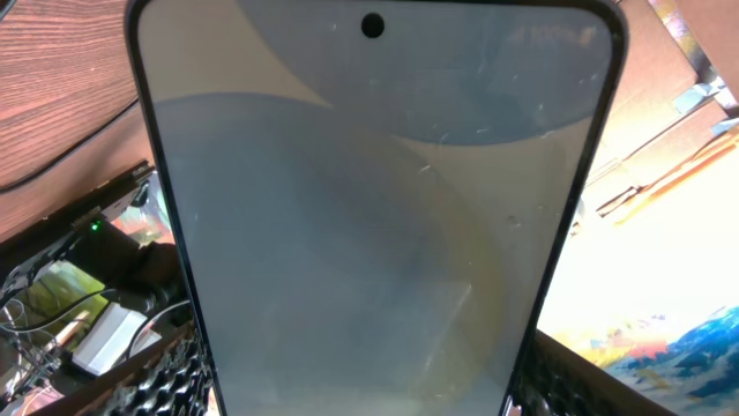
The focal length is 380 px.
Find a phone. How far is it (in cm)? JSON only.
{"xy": [375, 127], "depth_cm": 6.3}
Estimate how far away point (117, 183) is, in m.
0.51
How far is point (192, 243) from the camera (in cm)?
7.5
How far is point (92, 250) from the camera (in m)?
0.43
